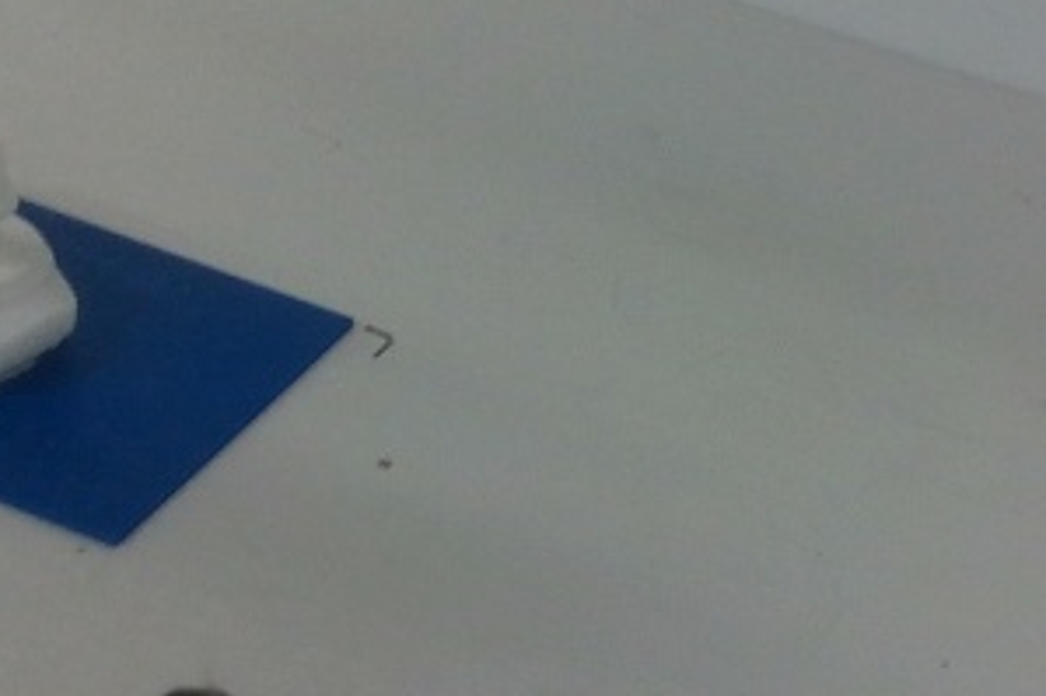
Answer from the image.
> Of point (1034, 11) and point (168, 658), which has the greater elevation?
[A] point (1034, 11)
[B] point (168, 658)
[A]
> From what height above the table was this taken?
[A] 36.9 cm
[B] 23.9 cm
[B]
